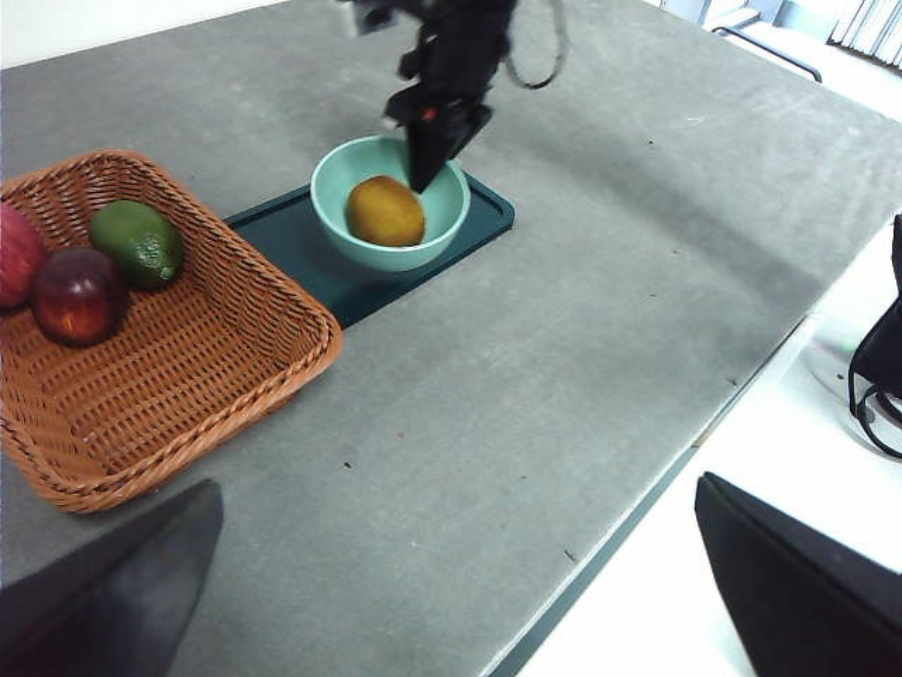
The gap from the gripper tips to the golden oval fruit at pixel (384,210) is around 0.436 m.
